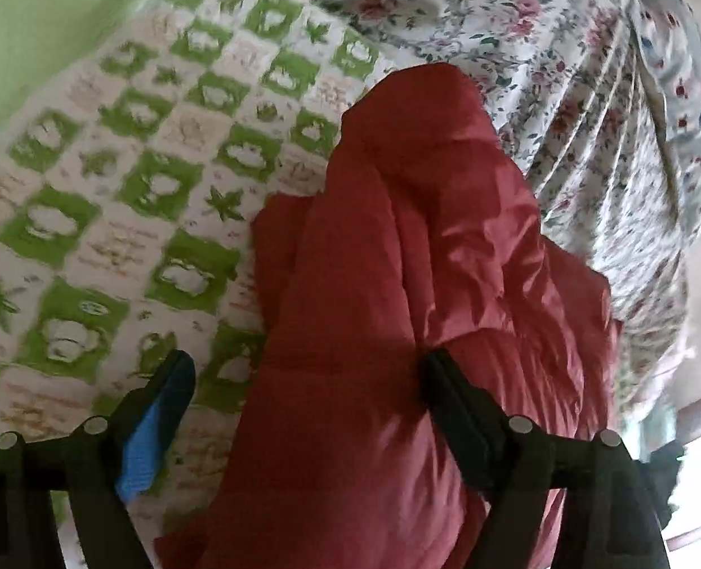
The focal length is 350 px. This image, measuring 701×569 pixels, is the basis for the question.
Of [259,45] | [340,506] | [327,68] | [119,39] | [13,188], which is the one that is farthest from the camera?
[327,68]

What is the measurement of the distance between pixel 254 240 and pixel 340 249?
0.264 feet

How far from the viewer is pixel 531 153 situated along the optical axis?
0.363 metres

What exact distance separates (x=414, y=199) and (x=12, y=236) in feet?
0.609

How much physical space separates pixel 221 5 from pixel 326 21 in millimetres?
92

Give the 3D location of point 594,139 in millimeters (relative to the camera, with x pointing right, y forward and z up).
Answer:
(320, 333, 174)

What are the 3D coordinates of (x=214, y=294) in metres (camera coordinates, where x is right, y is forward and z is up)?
(-0.068, 0.164, -0.005)

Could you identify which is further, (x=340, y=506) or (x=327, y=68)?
(x=327, y=68)

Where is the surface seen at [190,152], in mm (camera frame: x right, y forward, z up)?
(-96, 183, 80)

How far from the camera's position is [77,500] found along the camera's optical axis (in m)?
0.041

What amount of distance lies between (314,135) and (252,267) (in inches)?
5.26

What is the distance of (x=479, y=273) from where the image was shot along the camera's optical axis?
15.2 cm

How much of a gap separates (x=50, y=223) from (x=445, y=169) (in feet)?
0.620

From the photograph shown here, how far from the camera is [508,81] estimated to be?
0.935 ft

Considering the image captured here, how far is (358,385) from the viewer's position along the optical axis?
9.8 centimetres

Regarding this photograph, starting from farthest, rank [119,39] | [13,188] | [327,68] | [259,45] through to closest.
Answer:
[327,68] > [259,45] > [119,39] > [13,188]

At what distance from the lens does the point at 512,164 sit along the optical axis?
0.581 feet

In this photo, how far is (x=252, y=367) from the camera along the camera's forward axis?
164 mm

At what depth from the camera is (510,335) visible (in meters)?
0.155

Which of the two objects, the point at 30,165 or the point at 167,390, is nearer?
the point at 167,390

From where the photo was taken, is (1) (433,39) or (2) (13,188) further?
(1) (433,39)

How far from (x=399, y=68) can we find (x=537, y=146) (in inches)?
7.84

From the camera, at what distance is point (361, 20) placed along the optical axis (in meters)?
0.248
